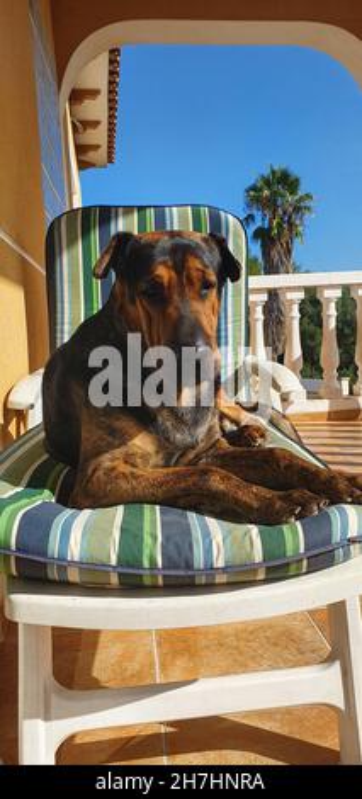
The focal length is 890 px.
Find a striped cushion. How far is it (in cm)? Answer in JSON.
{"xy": [96, 237], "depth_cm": 201.5}
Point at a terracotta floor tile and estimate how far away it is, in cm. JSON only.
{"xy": [240, 648], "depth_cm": 197.5}
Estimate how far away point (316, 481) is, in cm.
147.7
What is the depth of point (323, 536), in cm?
134.8
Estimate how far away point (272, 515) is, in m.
1.371
